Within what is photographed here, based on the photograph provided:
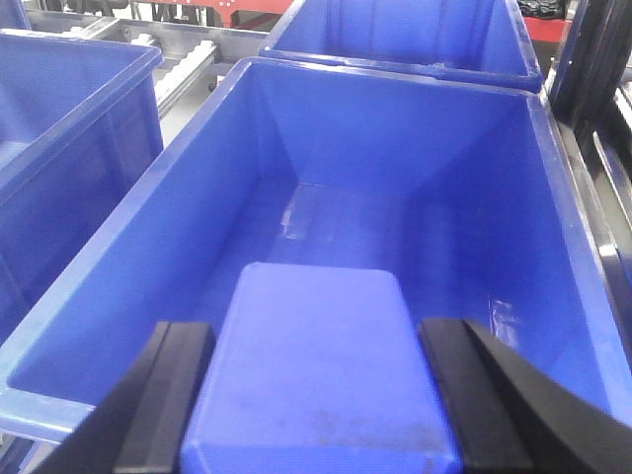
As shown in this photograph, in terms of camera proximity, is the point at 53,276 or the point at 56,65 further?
the point at 56,65

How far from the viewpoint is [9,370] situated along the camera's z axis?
0.270 meters

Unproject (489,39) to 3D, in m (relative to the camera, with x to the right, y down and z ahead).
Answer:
(0.324, -0.339, 0.916)

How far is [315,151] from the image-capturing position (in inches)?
25.74

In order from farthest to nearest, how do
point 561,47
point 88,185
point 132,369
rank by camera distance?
1. point 561,47
2. point 88,185
3. point 132,369

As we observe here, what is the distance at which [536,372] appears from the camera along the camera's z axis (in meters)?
0.087

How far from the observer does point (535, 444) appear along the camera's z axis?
71 millimetres

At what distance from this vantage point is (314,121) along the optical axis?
2.062 feet

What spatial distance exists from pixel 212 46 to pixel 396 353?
1.100 m

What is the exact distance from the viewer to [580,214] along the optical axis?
39.1cm

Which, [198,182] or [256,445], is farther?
[198,182]

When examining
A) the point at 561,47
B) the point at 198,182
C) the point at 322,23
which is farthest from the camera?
the point at 322,23

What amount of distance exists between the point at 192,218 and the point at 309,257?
0.523ft

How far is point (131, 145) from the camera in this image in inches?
23.72

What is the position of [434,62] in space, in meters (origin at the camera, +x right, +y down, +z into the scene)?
(0.252, -0.339, 1.045)

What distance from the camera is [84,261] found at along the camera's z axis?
0.334m

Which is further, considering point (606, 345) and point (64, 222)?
point (64, 222)

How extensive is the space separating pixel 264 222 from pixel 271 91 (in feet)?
0.547

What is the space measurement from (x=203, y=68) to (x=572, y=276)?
0.859m

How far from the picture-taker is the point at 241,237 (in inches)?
23.56

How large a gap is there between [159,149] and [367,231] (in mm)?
314

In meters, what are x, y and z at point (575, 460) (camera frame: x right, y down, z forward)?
(0.033, 0.031, 0.063)

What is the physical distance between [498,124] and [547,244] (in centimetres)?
22.4
